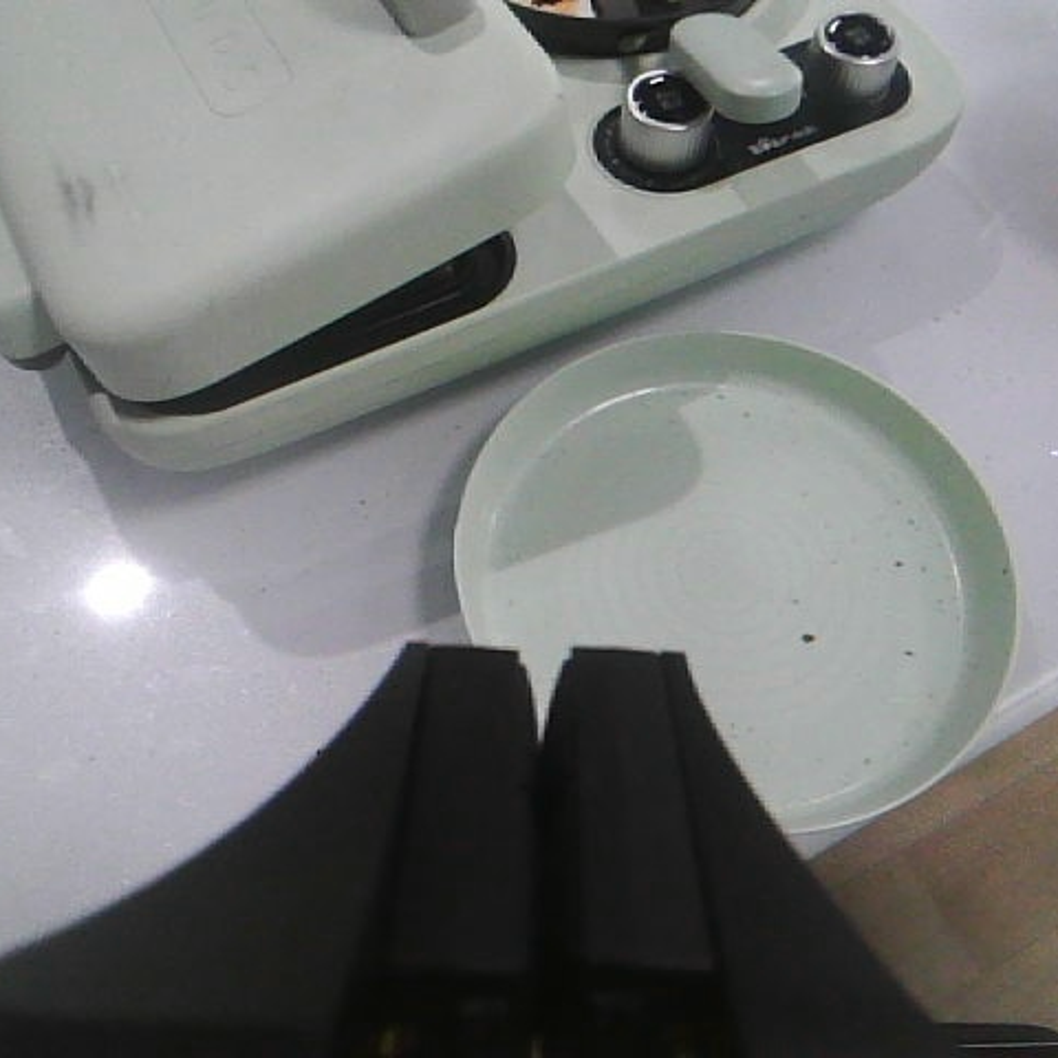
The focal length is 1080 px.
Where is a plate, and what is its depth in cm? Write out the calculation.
Pixel: (732, 501)
Opposite edges: (496, 428), (997, 692)
Size in pixels = sqrt((997 - 496)^2 + (692 - 428)^2) = 566 px
True size ≈ 18.4 cm
Depth = focal length * true size / size in pixels = 1080 * 18.4 / 566 = 35.1 cm
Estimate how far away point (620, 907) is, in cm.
7.6
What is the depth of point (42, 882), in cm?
31.6
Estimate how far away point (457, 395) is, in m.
0.409
